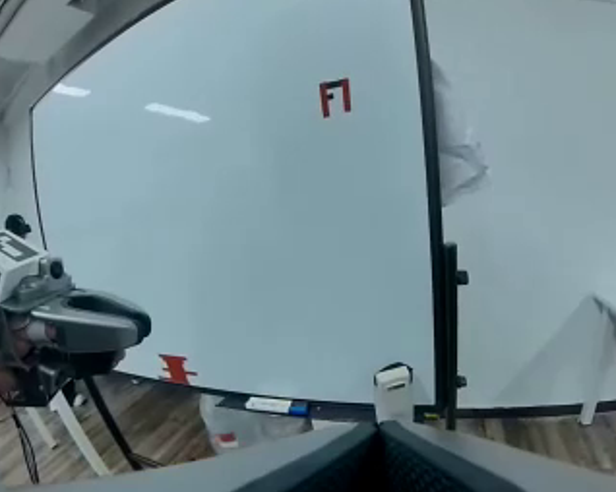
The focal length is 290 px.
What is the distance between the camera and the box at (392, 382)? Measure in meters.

0.427

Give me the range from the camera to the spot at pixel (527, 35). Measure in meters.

0.927

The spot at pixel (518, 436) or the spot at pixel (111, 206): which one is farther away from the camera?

spot at pixel (518, 436)

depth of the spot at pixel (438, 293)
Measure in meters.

0.430

